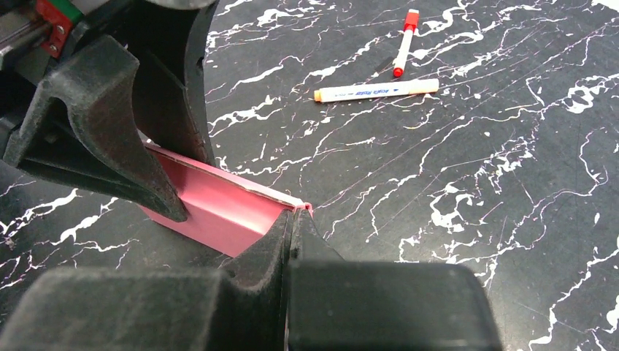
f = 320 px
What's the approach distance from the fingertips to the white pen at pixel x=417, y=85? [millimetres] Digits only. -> 182
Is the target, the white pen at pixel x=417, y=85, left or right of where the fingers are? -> right
